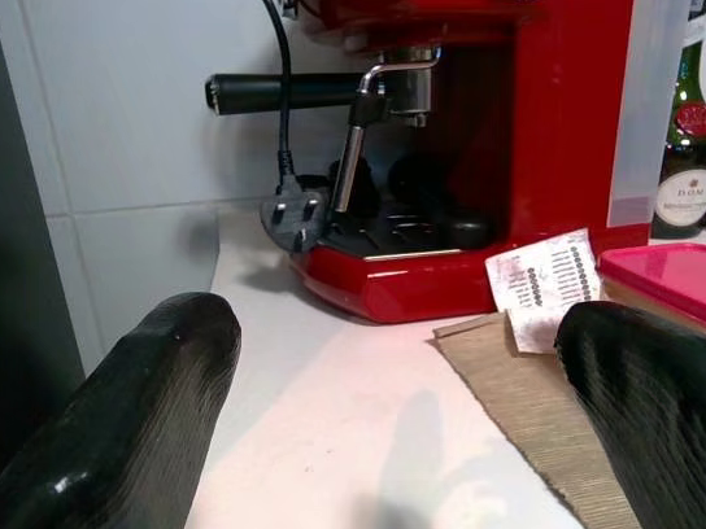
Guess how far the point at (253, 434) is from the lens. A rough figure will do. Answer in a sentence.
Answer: The distance from the camera to the point at (253, 434) comes out to 24cm.
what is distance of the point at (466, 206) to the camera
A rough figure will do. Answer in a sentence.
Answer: From where the picture was taken, the point at (466, 206) is about 41cm away.
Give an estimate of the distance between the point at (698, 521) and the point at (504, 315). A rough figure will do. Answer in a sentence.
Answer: A straight line from the point at (698, 521) to the point at (504, 315) would be 27cm long.
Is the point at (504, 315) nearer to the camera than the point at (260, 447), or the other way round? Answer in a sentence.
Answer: Of the point at (260, 447) and the point at (504, 315), the lower depth value goes to the point at (260, 447).
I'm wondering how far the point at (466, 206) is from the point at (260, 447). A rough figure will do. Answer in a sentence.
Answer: The point at (260, 447) and the point at (466, 206) sit about 25cm from each other.
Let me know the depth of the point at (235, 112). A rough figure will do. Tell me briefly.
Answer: The camera is separated from the point at (235, 112) by 38cm.
